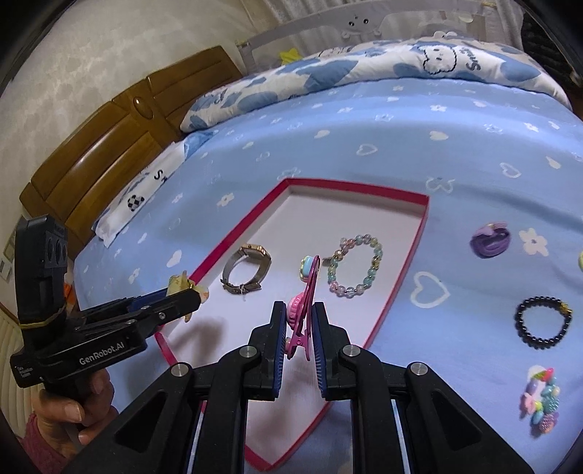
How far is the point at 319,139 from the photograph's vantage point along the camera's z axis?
0.434 meters

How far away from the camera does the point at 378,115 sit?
1.385 ft

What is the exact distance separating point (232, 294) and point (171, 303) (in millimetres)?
104

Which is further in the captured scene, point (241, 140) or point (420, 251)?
point (241, 140)

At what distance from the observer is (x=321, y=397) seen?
14.4cm

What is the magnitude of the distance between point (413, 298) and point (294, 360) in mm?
115

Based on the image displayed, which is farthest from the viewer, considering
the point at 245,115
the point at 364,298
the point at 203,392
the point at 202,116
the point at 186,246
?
the point at 202,116

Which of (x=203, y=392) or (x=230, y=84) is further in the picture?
(x=230, y=84)

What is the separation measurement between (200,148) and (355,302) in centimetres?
93.7

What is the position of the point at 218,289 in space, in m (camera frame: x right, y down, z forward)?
(-0.097, 0.049, 0.265)

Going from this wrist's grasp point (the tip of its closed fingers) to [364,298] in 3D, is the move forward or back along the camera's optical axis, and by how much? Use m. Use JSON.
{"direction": "forward", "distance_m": 0.060}

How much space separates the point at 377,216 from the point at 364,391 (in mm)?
218

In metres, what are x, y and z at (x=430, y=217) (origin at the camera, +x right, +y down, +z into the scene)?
(0.149, -0.036, 0.215)

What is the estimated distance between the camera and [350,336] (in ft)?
0.565

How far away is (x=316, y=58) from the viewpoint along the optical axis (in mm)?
827

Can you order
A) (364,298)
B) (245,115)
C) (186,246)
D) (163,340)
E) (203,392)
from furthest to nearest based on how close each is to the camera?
(245,115) > (186,246) > (163,340) > (364,298) > (203,392)

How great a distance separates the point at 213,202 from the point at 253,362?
42.5 centimetres

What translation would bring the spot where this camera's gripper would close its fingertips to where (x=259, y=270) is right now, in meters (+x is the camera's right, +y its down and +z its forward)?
(-0.042, -0.014, 0.120)

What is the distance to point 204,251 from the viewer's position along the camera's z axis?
1.096 ft

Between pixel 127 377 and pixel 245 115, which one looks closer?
pixel 127 377

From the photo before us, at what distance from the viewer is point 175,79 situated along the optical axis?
992 mm

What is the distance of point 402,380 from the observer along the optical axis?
0.210 ft

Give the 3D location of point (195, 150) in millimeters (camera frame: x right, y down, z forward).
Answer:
(-446, -442, 850)

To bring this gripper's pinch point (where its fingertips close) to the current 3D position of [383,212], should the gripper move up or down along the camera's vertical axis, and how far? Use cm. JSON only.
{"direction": "up", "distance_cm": 8.0}

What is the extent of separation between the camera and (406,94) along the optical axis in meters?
0.470

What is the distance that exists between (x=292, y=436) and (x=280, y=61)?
1945 millimetres

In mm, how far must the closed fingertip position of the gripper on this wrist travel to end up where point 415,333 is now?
101
